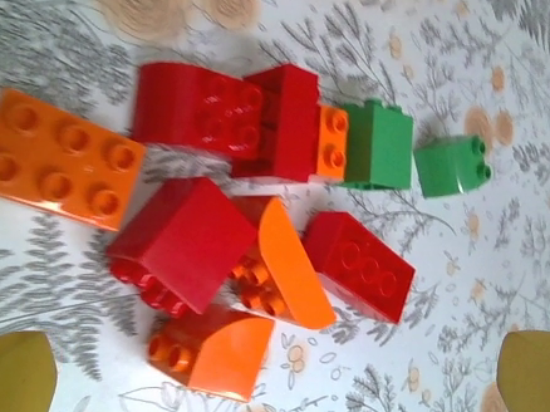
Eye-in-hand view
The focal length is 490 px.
1. Give the straight-line distance between the orange flat brick and the tool tip. Report lengths in metres. Answer in a sentence.
It measures 0.102 m.
